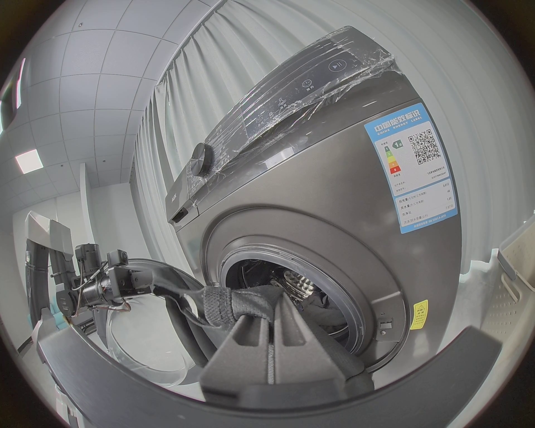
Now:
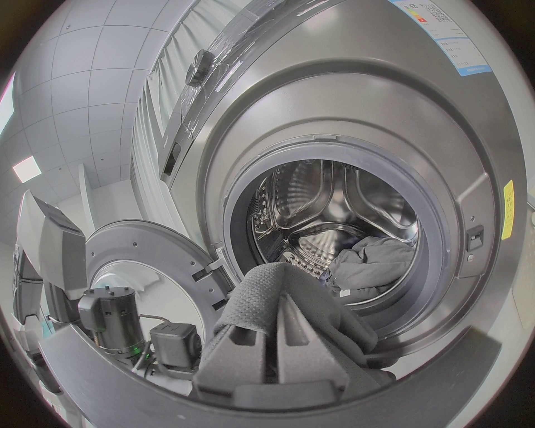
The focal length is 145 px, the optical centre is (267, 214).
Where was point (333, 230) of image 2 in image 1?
hidden
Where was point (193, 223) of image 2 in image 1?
[196, 262]
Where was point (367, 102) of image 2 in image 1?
[315, 239]
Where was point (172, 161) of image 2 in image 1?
[180, 215]
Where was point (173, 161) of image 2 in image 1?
[181, 215]
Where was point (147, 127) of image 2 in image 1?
[151, 141]
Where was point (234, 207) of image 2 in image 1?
[229, 269]
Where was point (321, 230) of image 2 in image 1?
hidden
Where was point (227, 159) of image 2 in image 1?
[224, 237]
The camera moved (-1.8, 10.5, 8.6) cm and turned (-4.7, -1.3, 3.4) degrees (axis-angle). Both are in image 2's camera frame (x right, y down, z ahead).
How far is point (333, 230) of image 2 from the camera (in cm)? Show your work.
Match in image 1: hidden, so can't triangulate
Depth ~ 42.5 cm
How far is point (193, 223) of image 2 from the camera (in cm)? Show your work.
Match in image 1: (196, 262)
Lens distortion: too large to triangulate
Depth ~ 31.3 cm
